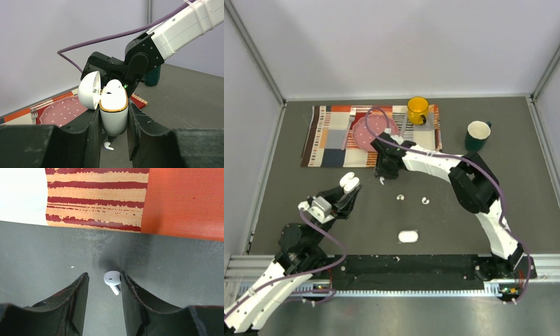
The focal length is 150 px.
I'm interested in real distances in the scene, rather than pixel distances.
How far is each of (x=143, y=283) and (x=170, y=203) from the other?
83 mm

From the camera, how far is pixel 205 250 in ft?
0.392

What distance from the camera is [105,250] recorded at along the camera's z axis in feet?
0.491

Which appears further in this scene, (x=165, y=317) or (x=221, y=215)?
(x=221, y=215)

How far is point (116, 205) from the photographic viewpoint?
0.382 feet

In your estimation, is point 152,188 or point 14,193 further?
point 14,193

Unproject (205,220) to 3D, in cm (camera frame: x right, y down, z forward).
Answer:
(6.3, -2.1, 9.9)

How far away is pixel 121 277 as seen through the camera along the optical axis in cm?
14.1

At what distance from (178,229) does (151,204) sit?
2.7 cm

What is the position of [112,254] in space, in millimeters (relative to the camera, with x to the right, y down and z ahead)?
(0, 2, 149)

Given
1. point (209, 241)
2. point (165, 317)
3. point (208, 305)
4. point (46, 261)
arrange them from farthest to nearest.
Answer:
point (46, 261) → point (208, 305) → point (209, 241) → point (165, 317)

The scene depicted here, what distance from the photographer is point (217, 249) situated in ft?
0.382

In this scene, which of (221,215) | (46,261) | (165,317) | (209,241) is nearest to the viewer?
(165,317)

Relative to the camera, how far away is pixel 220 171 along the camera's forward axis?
0.091 m

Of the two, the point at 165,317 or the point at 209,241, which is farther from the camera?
the point at 209,241

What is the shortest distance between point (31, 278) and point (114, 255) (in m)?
0.140

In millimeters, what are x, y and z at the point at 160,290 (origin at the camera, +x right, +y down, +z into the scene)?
(48, 39, 148)

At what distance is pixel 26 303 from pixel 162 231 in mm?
250

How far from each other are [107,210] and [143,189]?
3.1 centimetres

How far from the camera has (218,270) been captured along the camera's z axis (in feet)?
0.401

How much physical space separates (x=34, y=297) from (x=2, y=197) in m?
0.151

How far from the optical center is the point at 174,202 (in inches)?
4.04

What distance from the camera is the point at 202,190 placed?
0.315 ft
